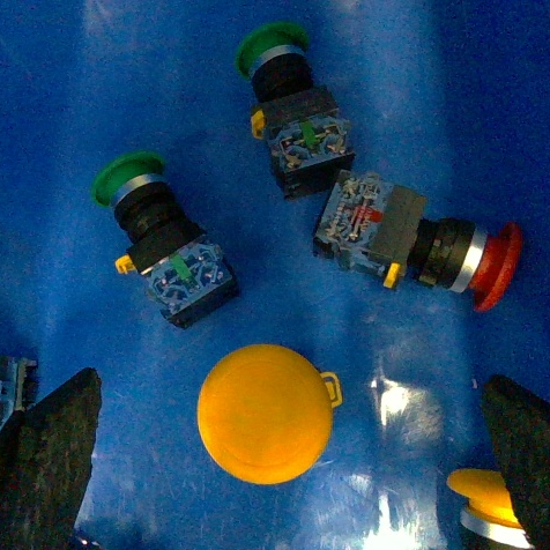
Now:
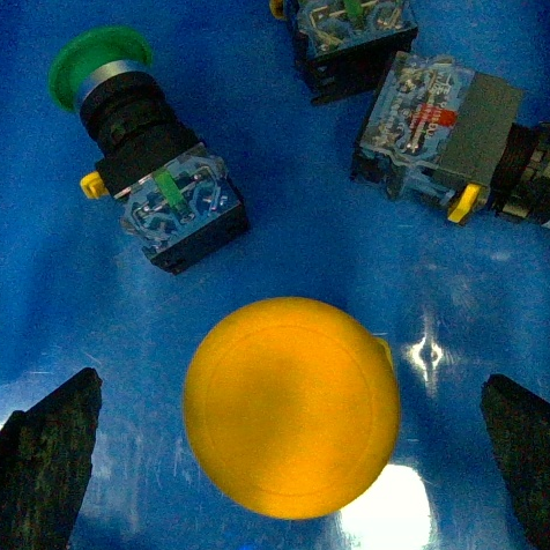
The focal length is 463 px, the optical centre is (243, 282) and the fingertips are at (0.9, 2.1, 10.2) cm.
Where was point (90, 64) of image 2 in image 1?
[124, 177]
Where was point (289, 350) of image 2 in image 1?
[263, 376]
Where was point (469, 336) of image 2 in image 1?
[404, 372]
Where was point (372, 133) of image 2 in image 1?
[325, 226]
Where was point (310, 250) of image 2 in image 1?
[285, 309]
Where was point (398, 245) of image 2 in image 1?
[350, 305]
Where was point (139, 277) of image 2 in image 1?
[157, 332]
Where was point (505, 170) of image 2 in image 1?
[417, 252]
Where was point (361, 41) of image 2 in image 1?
[315, 161]
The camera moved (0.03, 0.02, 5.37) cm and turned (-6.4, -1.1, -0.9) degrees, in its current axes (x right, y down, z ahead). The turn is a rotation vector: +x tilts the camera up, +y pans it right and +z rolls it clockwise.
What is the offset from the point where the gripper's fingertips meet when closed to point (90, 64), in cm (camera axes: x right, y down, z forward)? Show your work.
Match in image 1: (124, 177)
Lens distortion: small
Without the rotation = (124, 177) rotated by (6.4, 1.1, 0.9) degrees = (132, 120)
Shift in y = 120 - 64 = 56 px
Pixels from centre = 120 - 282 = -162 px
Depth = (focal length · move down - pixels from centre · move ahead) / shift = (463 · 0.02 - (-162) · 5.37) / 56 = (9.26 - (-869.94)) / 56 = 879.2 / 56 = 15.7 cm
Right of the camera = (x - centre x) · depth / focal length = (90 - 243) · 15.7 / 463 = -5.2 cm
Down from the camera = (y - centre y) · depth / focal length = (64 - 282) · 15.7 / 463 = -7.4 cm
From the fingertips = (right, down, depth) - fingertips = (-5.2, -7.4, 15.7) - (0.9, 2.1, 10.2) = (-6.1, -9.5, 5.5) cm
If I closed now, would that point be between the fingertips? no
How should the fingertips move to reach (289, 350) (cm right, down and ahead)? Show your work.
Match in image 1: (263, 376)
Lens distortion: small
Without the rotation = (263, 376) rotated by (6.4, 1.1, 0.9) degrees = (270, 324)
Shift in y = 324 - 350 = -26 px
Pixels from centre = 324 - 282 = 42 px
Depth = (focal length · move down - pixels from centre · move ahead) / shift = (463 · 0.02 - 42 · 5.37) / (-26) = (9.26 - 225.54) / (-26) = -216.28 / (-26) = 8.3 cm
Right of the camera = (x - centre x) · depth / focal length = (289 - 243) · 8.3 / 463 = 0.8 cm
Down from the camera = (y - centre y) · depth / focal length = (350 - 282) · 8.3 / 463 = 1.2 cm
From the fingertips = (right, down, depth) - fingertips = (0.8, 1.2, 8.3) - (0.9, 2.1, 10.2) = (-0.1, -0.9, -1.9) cm
If I closed now, would that point be between the fingertips? maybe
